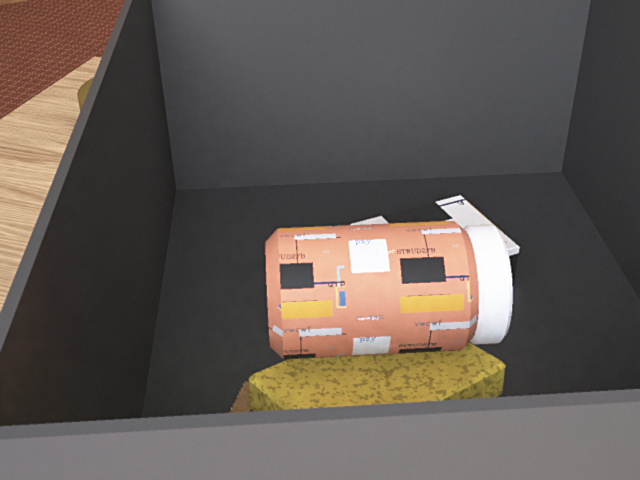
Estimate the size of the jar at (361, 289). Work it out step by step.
True span ≈ 10.9 cm
Edge pixels: (267, 294), (511, 283)
Span in the image = √((511 − 267)² + (294 − 283)²) = 244 px
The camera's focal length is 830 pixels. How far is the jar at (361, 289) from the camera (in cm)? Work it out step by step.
Depth = focal length × true span ÷ span in the image = 830 × 10.9 ÷ 244 = 37.1 cm
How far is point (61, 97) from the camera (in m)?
0.763
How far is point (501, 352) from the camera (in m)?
0.465
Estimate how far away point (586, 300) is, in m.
0.502
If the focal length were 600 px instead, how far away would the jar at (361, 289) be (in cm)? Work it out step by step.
Depth = focal length × true span ÷ span in the image = 600 × 10.9 ÷ 244 = 26.8 cm
